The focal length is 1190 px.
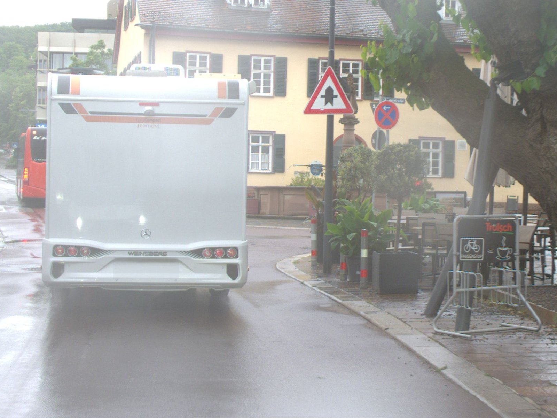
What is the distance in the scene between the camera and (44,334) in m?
12.4

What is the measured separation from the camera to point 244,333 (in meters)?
12.4

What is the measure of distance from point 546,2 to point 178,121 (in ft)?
13.7

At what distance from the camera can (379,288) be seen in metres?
15.7

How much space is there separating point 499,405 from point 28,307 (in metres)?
7.28

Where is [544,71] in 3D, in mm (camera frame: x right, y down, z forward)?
(2435, -1249, 10891)

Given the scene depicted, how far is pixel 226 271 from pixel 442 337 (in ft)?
8.79

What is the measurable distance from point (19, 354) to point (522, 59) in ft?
18.2

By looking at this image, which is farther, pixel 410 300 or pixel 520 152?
pixel 410 300

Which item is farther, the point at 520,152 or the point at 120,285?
the point at 120,285

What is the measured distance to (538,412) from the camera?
795cm

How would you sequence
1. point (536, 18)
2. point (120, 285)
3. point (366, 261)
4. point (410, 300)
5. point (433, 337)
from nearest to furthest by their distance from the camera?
1. point (536, 18)
2. point (433, 337)
3. point (120, 285)
4. point (410, 300)
5. point (366, 261)

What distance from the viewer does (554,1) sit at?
1072 cm

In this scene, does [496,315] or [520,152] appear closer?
[520,152]

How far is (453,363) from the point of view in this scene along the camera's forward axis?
391 inches

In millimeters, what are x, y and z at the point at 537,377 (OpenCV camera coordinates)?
(2011, 1298, 9267)

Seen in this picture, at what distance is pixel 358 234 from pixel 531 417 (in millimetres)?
8903

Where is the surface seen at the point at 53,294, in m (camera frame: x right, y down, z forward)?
(-2.38, 0.90, 12.63)

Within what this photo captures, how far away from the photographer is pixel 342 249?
16558 millimetres

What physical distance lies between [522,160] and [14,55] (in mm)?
26426

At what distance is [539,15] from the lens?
10521 millimetres

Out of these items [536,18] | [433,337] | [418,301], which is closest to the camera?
[536,18]

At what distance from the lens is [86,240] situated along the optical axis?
12.6 m
